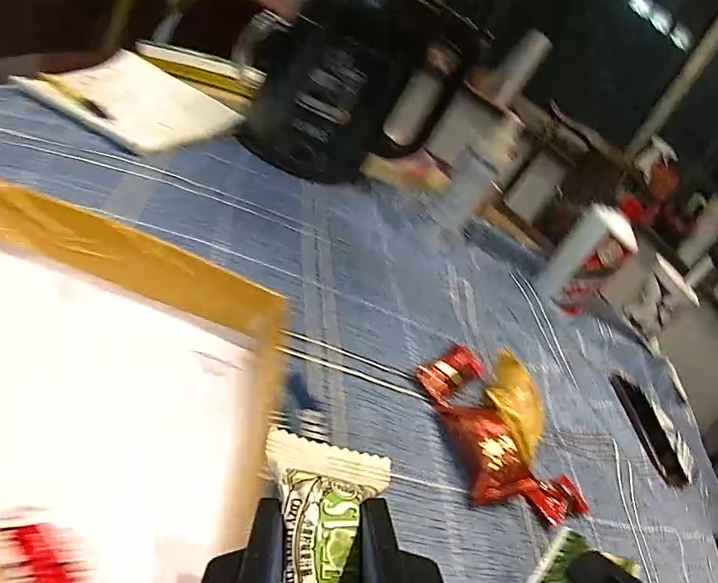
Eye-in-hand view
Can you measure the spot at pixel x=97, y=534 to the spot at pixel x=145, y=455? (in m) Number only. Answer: 0.044
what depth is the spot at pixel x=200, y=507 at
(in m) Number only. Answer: 0.190
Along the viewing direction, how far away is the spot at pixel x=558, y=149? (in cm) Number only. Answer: 143.6
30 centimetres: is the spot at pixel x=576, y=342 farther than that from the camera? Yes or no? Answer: yes
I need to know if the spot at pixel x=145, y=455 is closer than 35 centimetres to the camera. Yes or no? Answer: yes
